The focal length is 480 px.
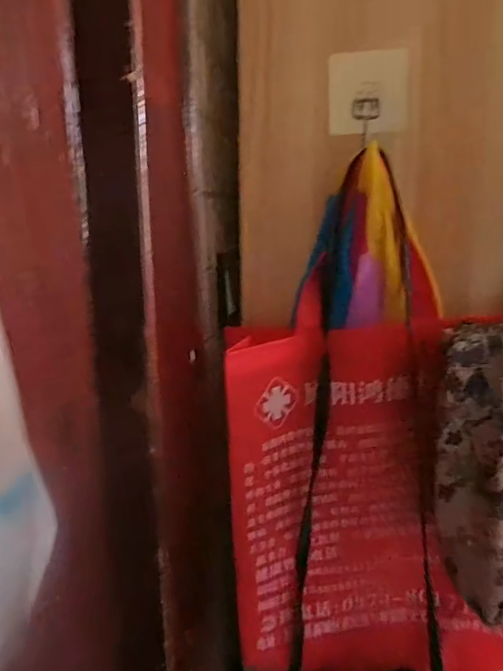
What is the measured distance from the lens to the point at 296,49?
41.4cm

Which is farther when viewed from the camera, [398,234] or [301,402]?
[301,402]

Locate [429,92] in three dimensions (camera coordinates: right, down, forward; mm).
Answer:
(155, -212, 410)

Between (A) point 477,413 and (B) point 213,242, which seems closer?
(A) point 477,413

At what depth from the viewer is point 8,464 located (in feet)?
0.41

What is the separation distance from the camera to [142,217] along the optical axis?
0.998ft

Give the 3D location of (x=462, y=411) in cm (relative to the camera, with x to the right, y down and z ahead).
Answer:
(17.3, 6.1, 40.0)

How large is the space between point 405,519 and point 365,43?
1.472 ft

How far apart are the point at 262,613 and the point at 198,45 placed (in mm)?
566

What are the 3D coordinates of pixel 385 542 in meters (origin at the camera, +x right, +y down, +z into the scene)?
(0.135, 0.208, 0.500)

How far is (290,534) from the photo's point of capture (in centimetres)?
48.5

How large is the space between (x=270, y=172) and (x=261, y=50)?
0.10 m

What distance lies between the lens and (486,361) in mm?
390

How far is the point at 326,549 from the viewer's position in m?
0.50

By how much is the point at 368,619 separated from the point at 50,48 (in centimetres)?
57.2

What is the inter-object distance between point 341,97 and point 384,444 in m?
0.33

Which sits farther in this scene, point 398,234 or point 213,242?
point 213,242

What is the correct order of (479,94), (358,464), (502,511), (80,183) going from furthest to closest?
1. (358,464)
2. (479,94)
3. (502,511)
4. (80,183)

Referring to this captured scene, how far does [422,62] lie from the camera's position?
40.5 centimetres

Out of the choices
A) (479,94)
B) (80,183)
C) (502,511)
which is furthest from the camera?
(479,94)

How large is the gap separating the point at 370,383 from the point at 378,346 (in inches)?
1.48

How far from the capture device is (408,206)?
1.426 feet

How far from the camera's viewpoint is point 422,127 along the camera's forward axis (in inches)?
16.36
